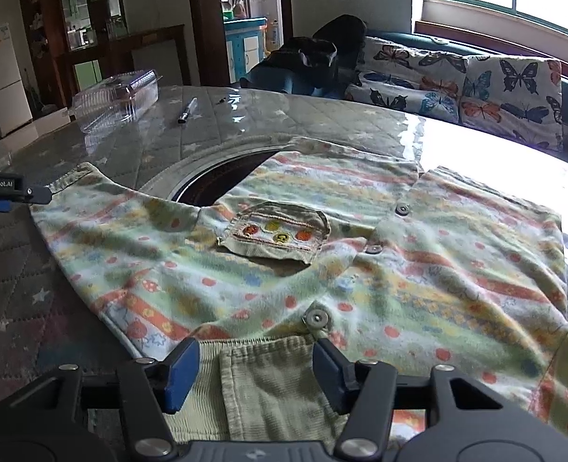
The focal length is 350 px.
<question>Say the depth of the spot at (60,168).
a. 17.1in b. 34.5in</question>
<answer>a</answer>
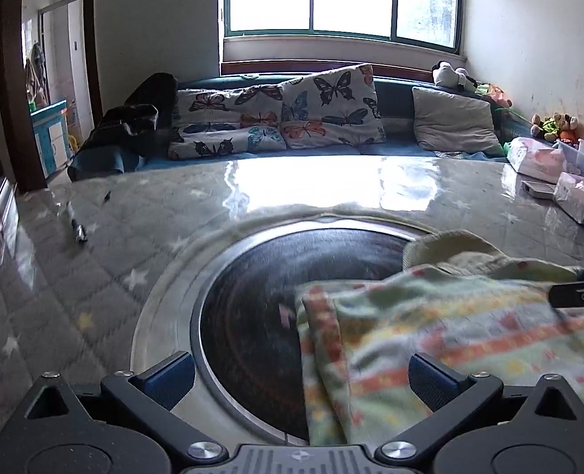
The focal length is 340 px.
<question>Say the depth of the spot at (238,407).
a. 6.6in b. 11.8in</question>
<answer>a</answer>
